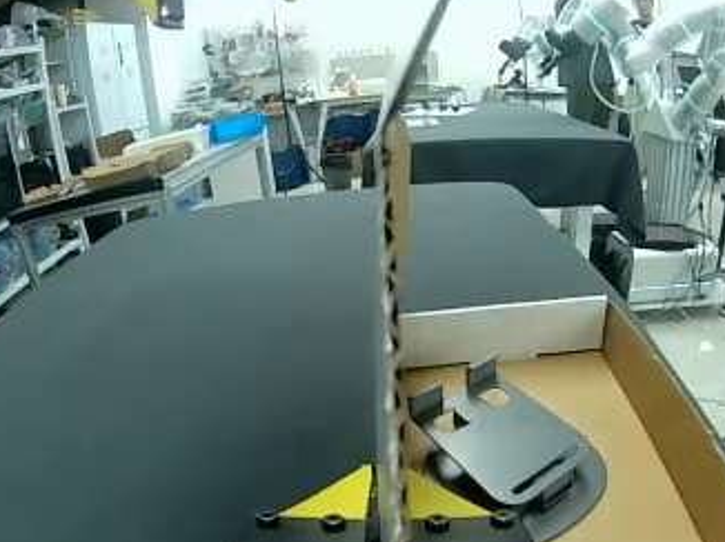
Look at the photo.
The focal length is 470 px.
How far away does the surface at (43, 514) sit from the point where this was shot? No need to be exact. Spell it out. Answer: Twenty centimetres
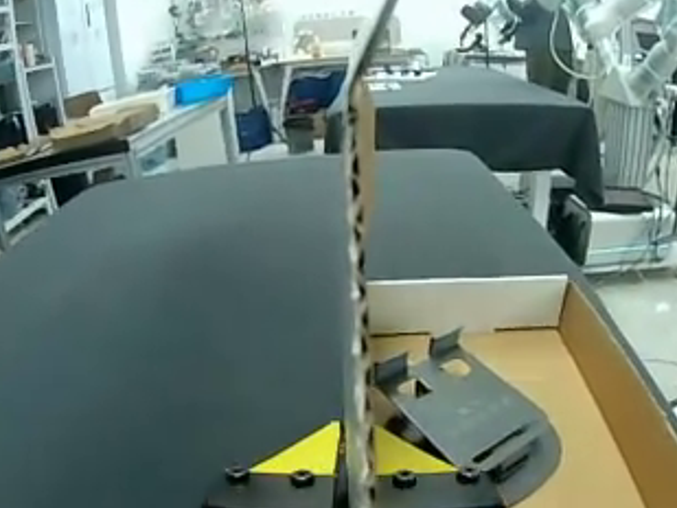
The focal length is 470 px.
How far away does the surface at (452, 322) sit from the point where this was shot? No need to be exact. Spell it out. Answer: Thirty-one centimetres
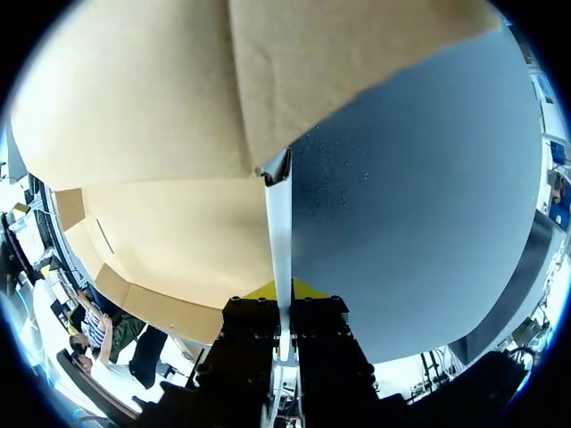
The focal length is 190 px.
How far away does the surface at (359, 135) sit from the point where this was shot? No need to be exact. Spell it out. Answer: Eleven centimetres
